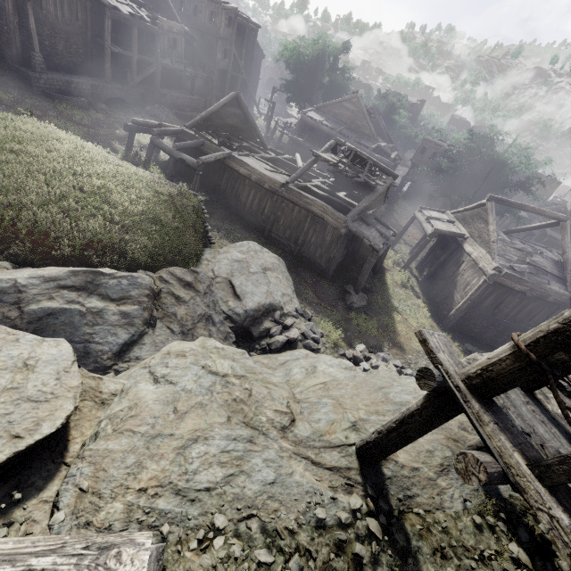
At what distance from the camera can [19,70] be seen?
20.0m

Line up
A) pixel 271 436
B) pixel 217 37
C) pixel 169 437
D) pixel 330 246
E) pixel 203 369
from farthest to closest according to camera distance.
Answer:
pixel 217 37
pixel 330 246
pixel 203 369
pixel 271 436
pixel 169 437

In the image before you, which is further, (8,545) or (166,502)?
(166,502)

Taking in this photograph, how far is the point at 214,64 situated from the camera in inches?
1308

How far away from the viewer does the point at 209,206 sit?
19.1m

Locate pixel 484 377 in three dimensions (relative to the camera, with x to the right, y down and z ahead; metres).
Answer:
(2.27, 1.05, 3.25)

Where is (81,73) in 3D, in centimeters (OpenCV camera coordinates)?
(-1705, -1772, 2388)

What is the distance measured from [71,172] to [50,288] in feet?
17.1

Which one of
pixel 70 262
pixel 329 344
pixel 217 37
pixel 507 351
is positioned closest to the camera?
pixel 507 351

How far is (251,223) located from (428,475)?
16.9 m

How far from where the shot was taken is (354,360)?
12.6 meters

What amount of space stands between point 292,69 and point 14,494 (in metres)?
48.6

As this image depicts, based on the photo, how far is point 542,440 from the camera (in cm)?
327

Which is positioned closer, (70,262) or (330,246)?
(70,262)

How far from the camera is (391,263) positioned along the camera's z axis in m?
23.0

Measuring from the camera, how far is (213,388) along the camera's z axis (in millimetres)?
5273

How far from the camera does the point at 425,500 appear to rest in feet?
16.0

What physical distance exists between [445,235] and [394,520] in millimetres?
20197

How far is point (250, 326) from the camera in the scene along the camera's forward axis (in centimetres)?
1157

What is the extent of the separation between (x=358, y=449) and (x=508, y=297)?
17.4 meters

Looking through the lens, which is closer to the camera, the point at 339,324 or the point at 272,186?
the point at 339,324

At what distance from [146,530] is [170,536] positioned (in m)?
0.31

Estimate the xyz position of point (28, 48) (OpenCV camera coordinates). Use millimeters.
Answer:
(-18418, -17009, 20500)
